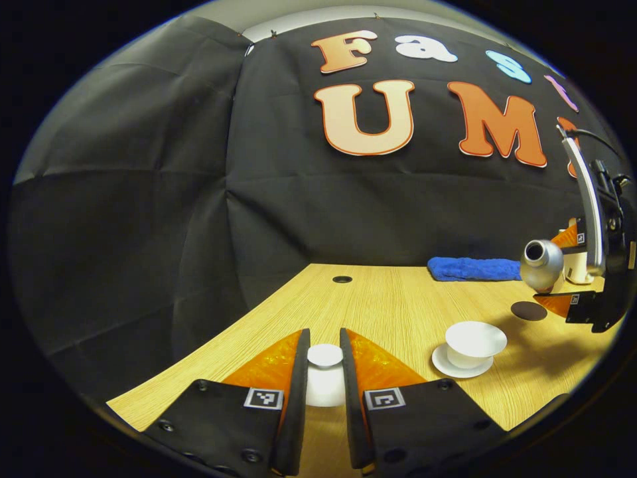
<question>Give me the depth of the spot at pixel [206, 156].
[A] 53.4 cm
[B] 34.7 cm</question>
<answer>A</answer>
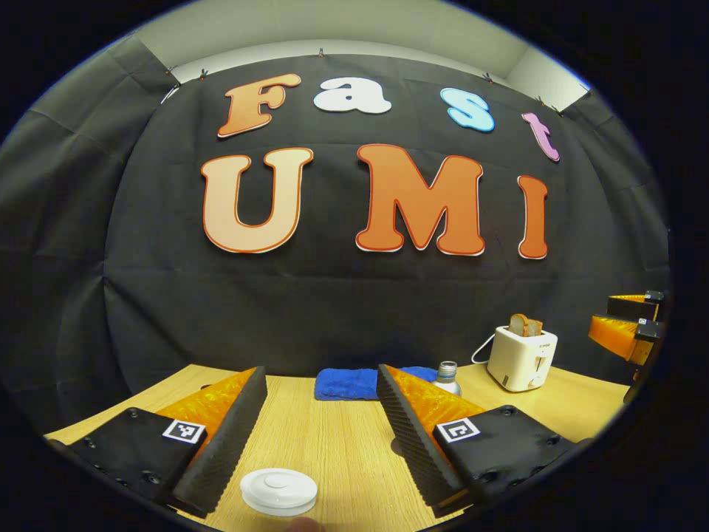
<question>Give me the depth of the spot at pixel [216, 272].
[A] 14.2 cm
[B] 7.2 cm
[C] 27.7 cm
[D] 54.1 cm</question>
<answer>D</answer>
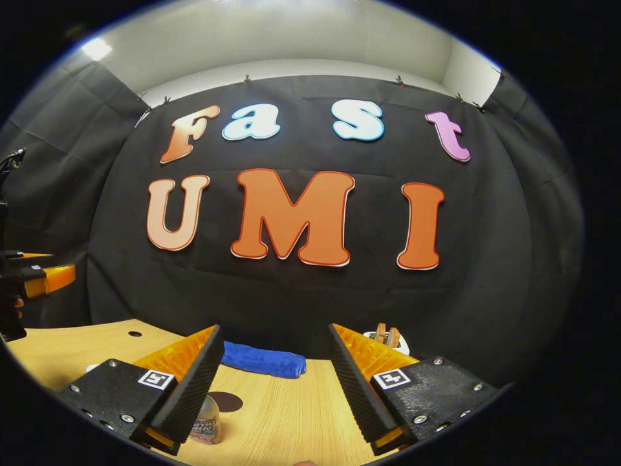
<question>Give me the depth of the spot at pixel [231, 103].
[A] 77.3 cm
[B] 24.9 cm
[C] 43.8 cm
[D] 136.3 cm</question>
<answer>A</answer>
